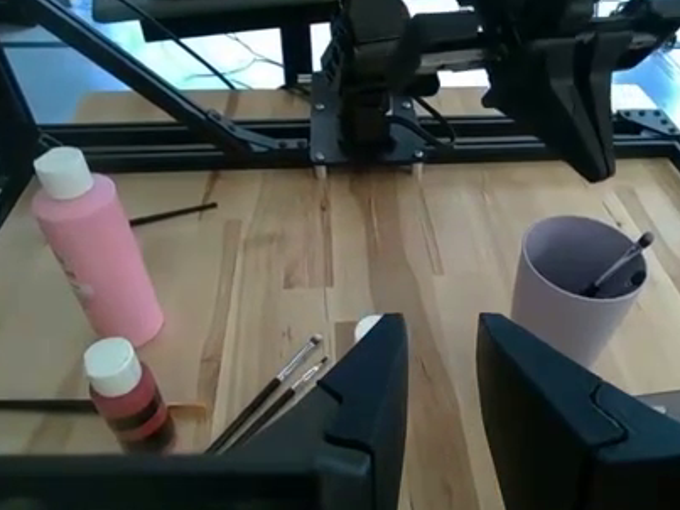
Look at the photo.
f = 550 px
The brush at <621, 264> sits 32.5cm from the camera.
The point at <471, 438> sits 37.4cm from the camera.
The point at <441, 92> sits 70.8cm from the camera.
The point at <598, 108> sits 26.8cm from the camera.
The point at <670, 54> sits 273.5cm from the camera.
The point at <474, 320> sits 44.7cm from the camera.
